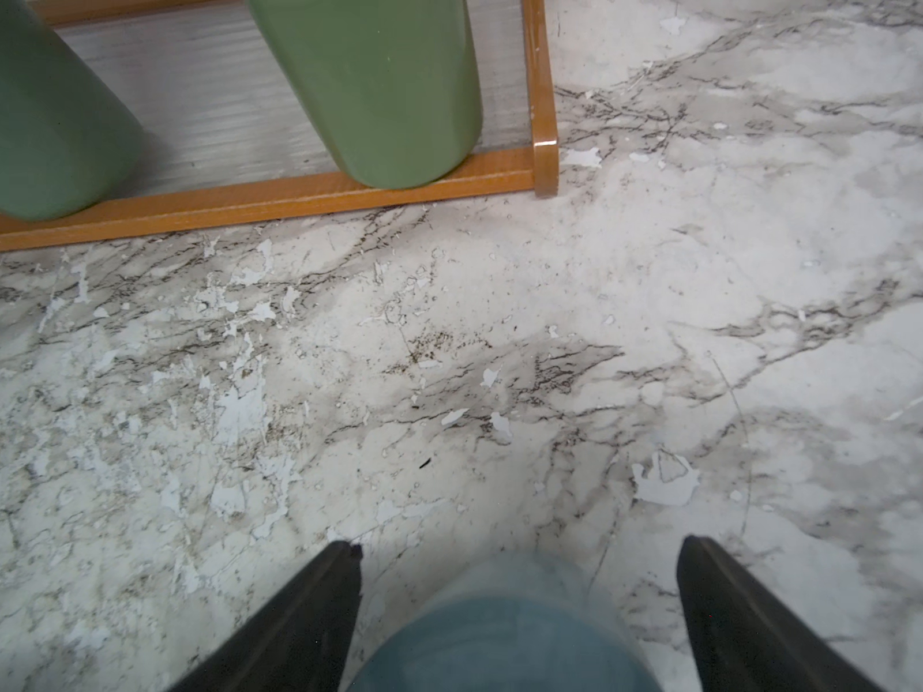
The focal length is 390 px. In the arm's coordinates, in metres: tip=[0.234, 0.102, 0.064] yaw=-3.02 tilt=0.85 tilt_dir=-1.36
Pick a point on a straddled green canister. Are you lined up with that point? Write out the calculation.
Straddled green canister: pixel (378, 61)
Where the gripper would land, going straight down: (539, 546)
Gap right in the image ≈ -0.048 m
Gap up in the image ≈ 0.142 m
Image right, in the arm's axes = (cos(yaw), sin(yaw)) = (cos(-3.02), sin(-3.02)) = (-0.993, -0.121)
Image up, in the arm's axes = (-sin(yaw), cos(yaw)) = (0.121, -0.993)
Move = gap right × image right + gap up × image up = -0.048 × (-0.993, -0.121) + 0.142 × (0.121, -0.993) = (0.065, -0.135) m
Goal = tip + move = (0.234, 0.102) + (0.065, -0.135) = (0.299, -0.033) m
Length of the move = √(0.065² + (-0.135)²) = 0.150 m
Lined up (within 0.02 m)? 0.150 ≥ 0.02, so no
